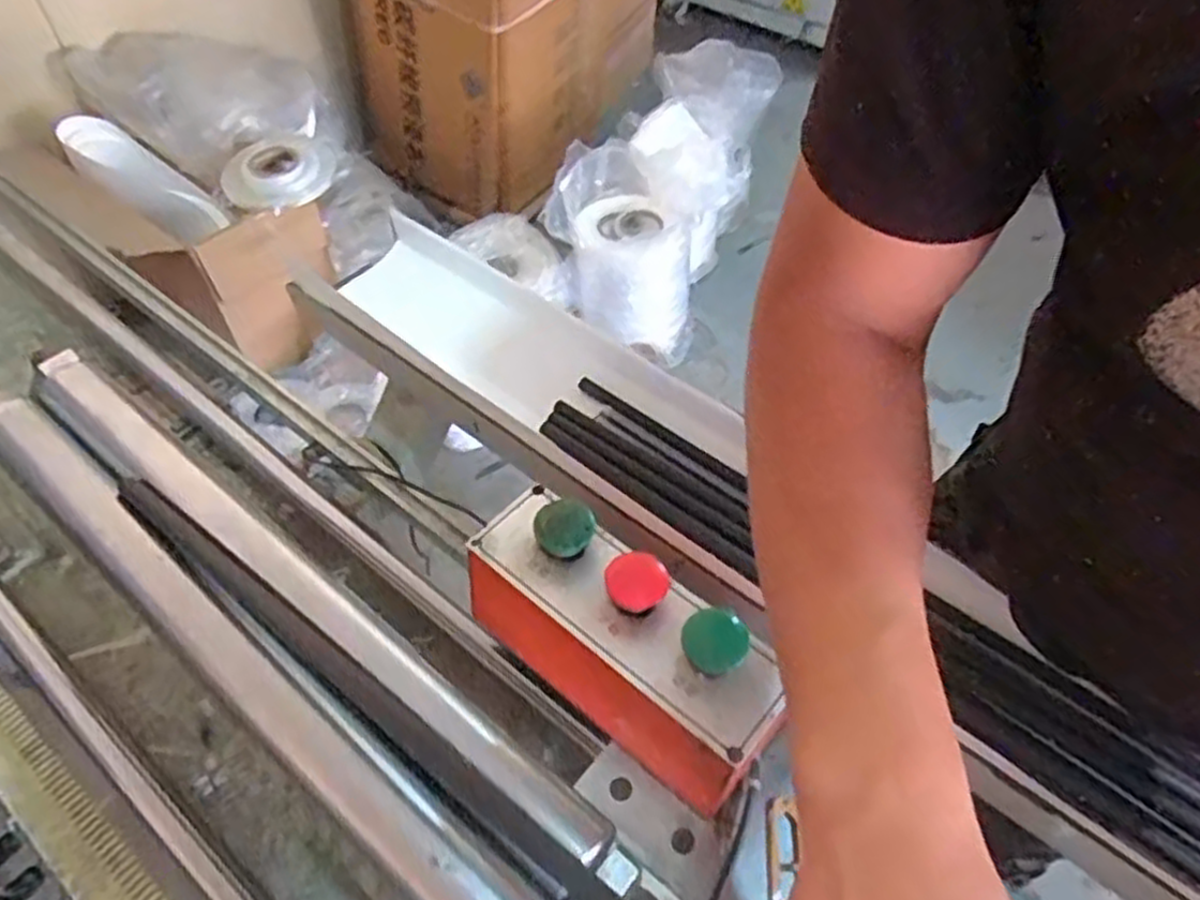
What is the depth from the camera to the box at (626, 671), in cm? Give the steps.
Edges: (488, 523), (759, 756)
True span across the view ≈ 23.4 cm
Apparent span = sqrt((759 - 488)^2 + (756 - 523)^2) = 357 px
Focal length ≈ 810 px
Distance = focal length * true span / apparent span = 810 * 23.4 / 357 = 53.1 cm
